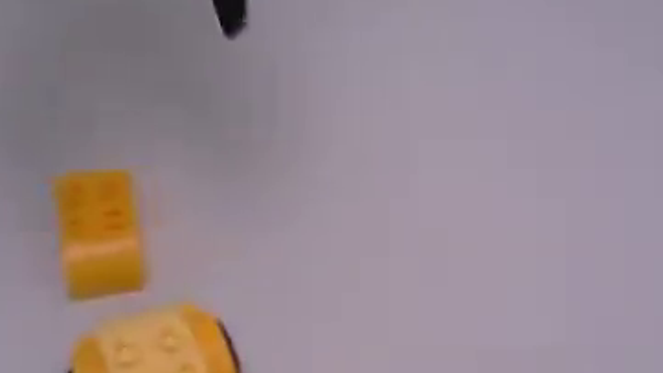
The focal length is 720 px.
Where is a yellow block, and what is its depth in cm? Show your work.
Location: (101, 259)
Opposite edges: (92, 172), (106, 294)
Size in pixels = √((106 - 92)² + (294 - 172)²) = 123 px
Actual size ≈ 5.5 cm
Depth = focal length × actual size / size in pixels = 720 × 5.5 / 123 = 32.2 cm
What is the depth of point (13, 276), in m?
0.307
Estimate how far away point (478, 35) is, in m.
0.406
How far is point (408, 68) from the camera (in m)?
0.388
